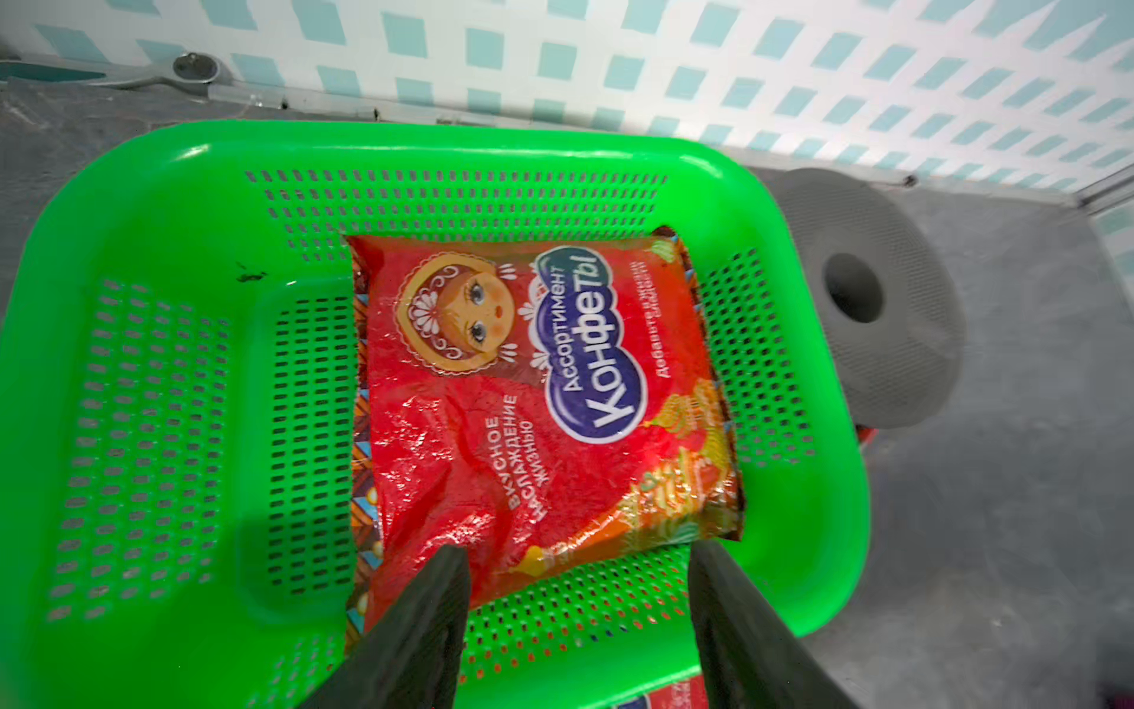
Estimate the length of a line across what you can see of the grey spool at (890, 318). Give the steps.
Actual span: about 19.0 cm
Edge pixels: (837, 173), (926, 417)
Span in the image = sqrt((926 - 837)^2 + (417 - 173)^2) = 260 px
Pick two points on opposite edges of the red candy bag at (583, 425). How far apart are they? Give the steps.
Actual span: about 21.8 cm
Edge pixels: (371, 432), (725, 421)
Span in the image = sqrt((725 - 371)^2 + (432 - 421)^2) = 354 px
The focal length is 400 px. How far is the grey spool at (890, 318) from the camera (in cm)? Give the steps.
Distance from the camera = focal length * actual span / span in the image = 400 * 19.0 / 260 = 29.2 cm
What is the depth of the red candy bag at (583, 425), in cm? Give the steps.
Distance from the camera = focal length * actual span / span in the image = 400 * 21.8 / 354 = 24.6 cm
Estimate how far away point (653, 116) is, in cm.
39.2
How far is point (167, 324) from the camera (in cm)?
20.2
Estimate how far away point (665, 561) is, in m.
0.243
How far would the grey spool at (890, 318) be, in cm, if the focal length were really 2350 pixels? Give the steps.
Distance from the camera = focal length * actual span / span in the image = 2350 * 19.0 / 260 = 171.7 cm
